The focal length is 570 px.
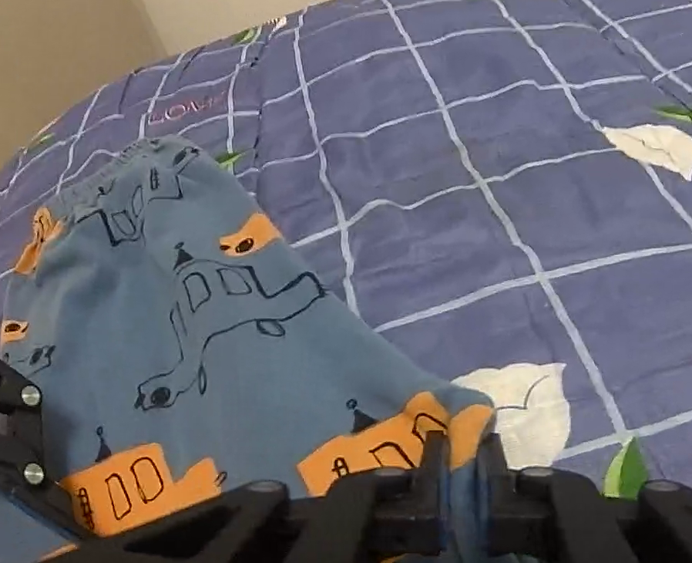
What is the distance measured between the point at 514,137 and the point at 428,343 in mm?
120

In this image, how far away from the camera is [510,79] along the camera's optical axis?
0.952 ft

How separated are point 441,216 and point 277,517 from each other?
17.5 cm

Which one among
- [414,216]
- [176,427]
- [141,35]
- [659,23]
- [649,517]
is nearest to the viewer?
[649,517]

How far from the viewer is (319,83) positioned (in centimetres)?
33.9

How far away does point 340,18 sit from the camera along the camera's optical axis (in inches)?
15.64

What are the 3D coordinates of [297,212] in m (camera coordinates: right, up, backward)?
(-0.023, 0.032, -0.269)

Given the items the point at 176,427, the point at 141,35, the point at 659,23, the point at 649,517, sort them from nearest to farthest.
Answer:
the point at 649,517 → the point at 176,427 → the point at 659,23 → the point at 141,35

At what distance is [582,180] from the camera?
0.742 ft

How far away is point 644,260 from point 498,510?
139mm

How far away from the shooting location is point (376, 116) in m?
0.302

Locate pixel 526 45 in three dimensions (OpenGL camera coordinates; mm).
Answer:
(102, 143, -309)

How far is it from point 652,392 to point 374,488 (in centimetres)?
11.1

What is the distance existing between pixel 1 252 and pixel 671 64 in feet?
1.437

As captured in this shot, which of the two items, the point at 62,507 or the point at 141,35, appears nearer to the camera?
the point at 62,507

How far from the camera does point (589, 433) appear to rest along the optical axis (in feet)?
0.510

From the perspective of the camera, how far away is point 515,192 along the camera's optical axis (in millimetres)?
233

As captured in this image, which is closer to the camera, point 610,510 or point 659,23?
point 610,510

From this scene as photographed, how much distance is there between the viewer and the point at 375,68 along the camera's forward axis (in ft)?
1.085

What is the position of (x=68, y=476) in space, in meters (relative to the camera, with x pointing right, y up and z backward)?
(-0.115, -0.074, -0.201)

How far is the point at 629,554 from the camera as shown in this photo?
6.0 cm

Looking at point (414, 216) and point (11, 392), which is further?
point (414, 216)

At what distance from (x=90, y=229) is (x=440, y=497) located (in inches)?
9.07
